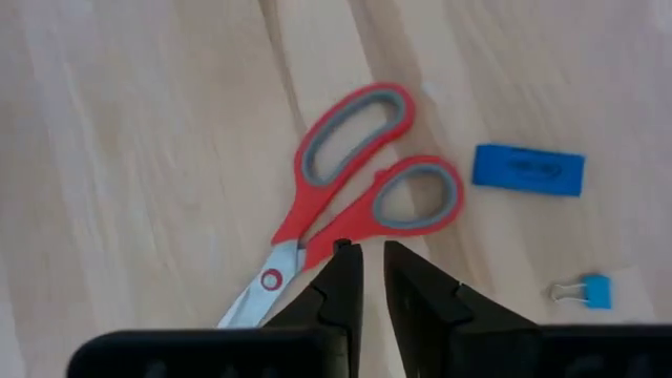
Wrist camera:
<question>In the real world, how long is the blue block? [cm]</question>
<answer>~5.1cm</answer>
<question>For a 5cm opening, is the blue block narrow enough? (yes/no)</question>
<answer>Yes</answer>
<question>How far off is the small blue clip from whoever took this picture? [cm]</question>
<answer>~16.7cm</answer>
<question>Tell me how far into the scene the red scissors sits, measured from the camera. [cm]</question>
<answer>~17.9cm</answer>
